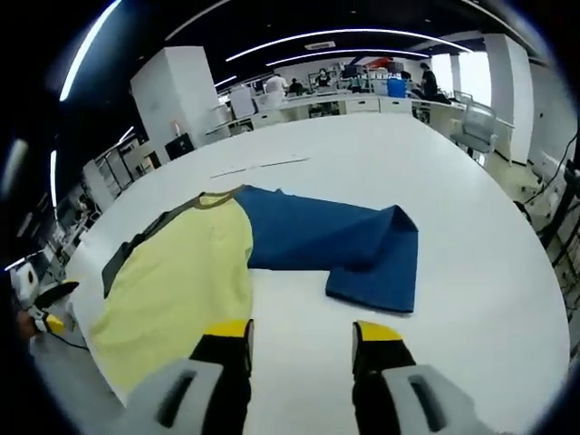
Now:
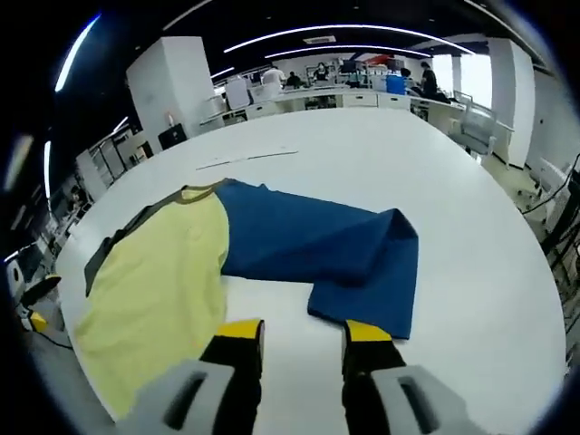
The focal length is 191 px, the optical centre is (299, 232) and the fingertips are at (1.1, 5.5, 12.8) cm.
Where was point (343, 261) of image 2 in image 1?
[353, 251]
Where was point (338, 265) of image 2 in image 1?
[349, 254]
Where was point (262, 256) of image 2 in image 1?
[283, 250]
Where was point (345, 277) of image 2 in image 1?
[356, 264]
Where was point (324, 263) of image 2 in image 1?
[338, 253]
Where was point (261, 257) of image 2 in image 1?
[282, 252]
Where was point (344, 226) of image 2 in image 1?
[352, 222]
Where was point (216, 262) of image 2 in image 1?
[242, 257]
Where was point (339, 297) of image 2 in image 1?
[351, 281]
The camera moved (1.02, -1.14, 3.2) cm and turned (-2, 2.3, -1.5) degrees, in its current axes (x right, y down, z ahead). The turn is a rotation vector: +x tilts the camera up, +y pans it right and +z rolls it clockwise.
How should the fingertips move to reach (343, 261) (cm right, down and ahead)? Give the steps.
Same point in image 1: (353, 251)
Lens distortion: small
Without the rotation = (353, 251) rotated by (2, -2.3, 1.5) degrees = (344, 245)
Shift in y = 245 - 261 = -16 px
Pixels from centre = 245 - 232 = 13 px
Depth = (focal length * move down - pixels from centre * move ahead) / shift = (191 * (-1.14) - 13 * 3.2) / (-16) = (-217.74 - 41.6) / (-16) = -259.34 / (-16) = 16.2 cm
Right of the camera = (x - centre x) * depth / focal length = (343 - 299) * 16.2 / 191 = 3.7 cm
Down from the camera = (y - centre y) * depth / focal length = (261 - 232) * 16.2 / 191 = 2.5 cm
Offset = (right, down, depth) - fingertips = (3.7, 2.5, 16.2) - (1.1, 5.5, 12.8) = (2.6, -3.0, 3.4) cm
Would closing now pinch that exact spot? no
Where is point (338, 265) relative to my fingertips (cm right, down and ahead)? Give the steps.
Same point in image 1: (349, 254)
Lens distortion: small
Without the rotation = (349, 254) rotated by (2, -2.3, 1.5) degrees = (340, 248)
Shift in y = 248 - 265 = -17 px
Pixels from centre = 248 - 232 = 16 px
Depth = (focal length * move down - pixels from centre * move ahead) / shift = (191 * (-1.14) - 16 * 3.2) / (-17) = (-217.74 - 51.2) / (-17) = -268.94 / (-17) = 15.8 cm
Right of the camera = (x - centre x) * depth / focal length = (338 - 299) * 15.8 / 191 = 3.2 cm
Down from the camera = (y - centre y) * depth / focal length = (265 - 232) * 15.8 / 191 = 2.7 cm
Offset = (right, down, depth) - fingertips = (3.2, 2.7, 15.8) - (1.1, 5.5, 12.8) = (2.1, -2.8, 3.0) cm
Would closing now pinch that exact spot? no
